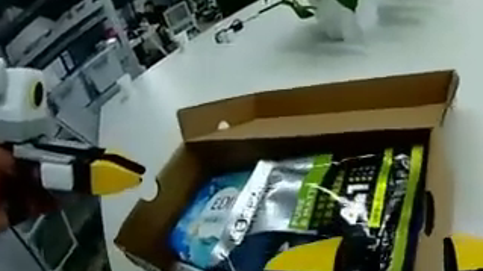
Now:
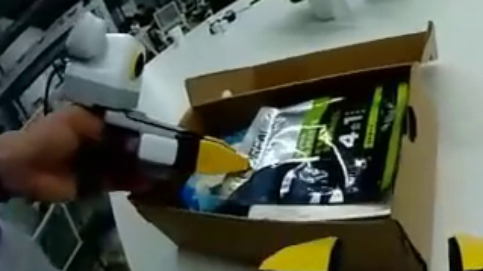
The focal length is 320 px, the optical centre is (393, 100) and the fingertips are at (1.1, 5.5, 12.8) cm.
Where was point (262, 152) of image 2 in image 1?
[255, 213]
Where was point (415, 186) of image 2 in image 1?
out of view
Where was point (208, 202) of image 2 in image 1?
[198, 252]
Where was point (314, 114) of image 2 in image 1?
[314, 175]
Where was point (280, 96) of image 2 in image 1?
[278, 146]
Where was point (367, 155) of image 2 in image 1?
[373, 236]
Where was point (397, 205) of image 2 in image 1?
out of view
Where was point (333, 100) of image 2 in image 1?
[336, 162]
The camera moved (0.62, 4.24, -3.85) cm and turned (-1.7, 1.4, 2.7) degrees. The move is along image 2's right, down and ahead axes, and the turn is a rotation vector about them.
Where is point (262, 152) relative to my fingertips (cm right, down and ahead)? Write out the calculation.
Match in image 1: (255, 213)
Lens distortion: too large to triangulate
Depth: about 26.7 cm
Right of the camera: about -11.7 cm
Down from the camera: about 4.6 cm
From the fingertips = (right, down, depth) - fingertips = (-11.7, 4.6, 26.7) - (1.1, 5.5, 12.8) = (-12.8, -0.9, 13.9) cm
Between the fingers? no
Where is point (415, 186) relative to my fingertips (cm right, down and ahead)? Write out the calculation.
Match in image 1: out of view, so can't triangulate
Depth: about 20.2 cm
Right of the camera: about 1.4 cm
Down from the camera: about 5.6 cm
From the fingertips = (right, down, depth) - fingertips = (1.4, 5.6, 20.2) - (1.1, 5.5, 12.8) = (0.3, 0.1, 7.4) cm
Between the fingers? no
